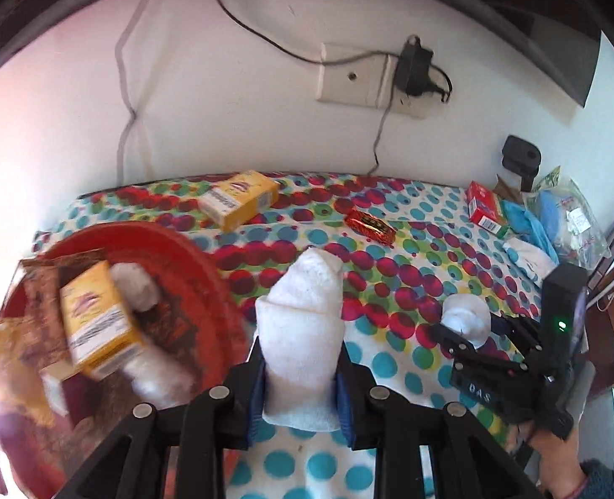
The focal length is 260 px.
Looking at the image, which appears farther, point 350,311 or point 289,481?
point 350,311

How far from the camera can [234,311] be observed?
18.9 cm

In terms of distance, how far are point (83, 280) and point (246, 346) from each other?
15.0cm

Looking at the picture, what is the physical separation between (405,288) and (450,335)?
0.077 metres

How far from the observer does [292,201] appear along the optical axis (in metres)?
0.339

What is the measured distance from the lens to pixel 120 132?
27.8cm

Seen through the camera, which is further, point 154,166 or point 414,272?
point 154,166

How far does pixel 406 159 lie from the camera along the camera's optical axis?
397 millimetres

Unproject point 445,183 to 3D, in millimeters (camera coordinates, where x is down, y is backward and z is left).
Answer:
(-134, -443, -270)

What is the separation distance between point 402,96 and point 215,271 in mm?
335

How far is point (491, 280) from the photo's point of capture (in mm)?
294

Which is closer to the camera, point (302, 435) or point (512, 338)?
point (302, 435)

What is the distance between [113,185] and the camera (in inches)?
13.30

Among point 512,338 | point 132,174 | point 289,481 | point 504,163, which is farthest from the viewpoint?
point 504,163

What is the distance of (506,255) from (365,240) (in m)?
0.262

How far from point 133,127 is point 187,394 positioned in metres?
0.353

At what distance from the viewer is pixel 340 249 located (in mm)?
291

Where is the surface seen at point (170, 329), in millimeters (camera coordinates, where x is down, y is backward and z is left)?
(71, -205, 126)

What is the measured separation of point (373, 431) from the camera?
0.197ft

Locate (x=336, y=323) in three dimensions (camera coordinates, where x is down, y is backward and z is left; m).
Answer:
(0.029, -0.100, -0.012)

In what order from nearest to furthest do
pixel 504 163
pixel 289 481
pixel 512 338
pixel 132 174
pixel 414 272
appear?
pixel 289 481, pixel 512 338, pixel 414 272, pixel 132 174, pixel 504 163

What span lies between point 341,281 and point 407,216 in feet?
0.899

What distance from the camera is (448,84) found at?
285 mm
